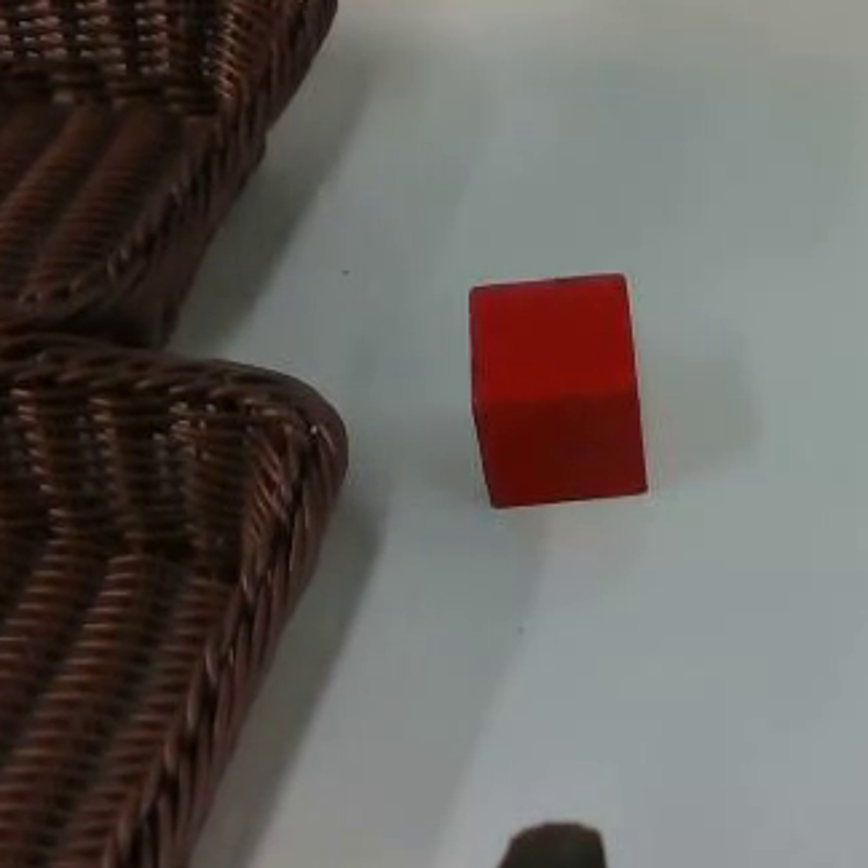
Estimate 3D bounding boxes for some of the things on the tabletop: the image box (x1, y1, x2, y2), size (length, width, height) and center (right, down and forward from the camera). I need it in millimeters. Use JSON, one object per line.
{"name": "red cube", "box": [469, 273, 648, 509], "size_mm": [49, 47, 48], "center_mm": [38, -10, 494]}

